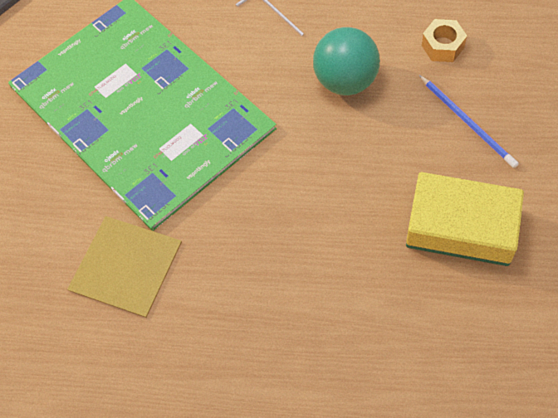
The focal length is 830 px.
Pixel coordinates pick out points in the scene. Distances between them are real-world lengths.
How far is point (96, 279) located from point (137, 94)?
0.200 m

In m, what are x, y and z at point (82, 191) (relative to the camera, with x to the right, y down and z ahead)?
(-0.190, -0.017, 0.814)

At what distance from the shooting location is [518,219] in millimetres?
729

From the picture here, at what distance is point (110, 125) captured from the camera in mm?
835

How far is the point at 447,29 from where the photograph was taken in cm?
85.7

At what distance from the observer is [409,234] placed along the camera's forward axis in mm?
737

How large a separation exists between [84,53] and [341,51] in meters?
0.278

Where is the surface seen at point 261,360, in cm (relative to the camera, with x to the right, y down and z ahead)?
(-1.5, 13.2, 72.5)

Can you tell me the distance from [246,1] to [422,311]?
0.397 m

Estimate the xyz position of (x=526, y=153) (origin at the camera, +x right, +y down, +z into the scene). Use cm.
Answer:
(23.9, -5.3, 80.1)

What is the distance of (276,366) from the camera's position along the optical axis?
0.722m

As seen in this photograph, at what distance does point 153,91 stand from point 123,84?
0.033 metres

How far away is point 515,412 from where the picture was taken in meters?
0.690

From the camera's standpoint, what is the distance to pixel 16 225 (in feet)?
2.629

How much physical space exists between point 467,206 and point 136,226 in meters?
0.307

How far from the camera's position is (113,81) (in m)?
0.860

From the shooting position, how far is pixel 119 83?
2.815ft

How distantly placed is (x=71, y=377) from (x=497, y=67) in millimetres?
513
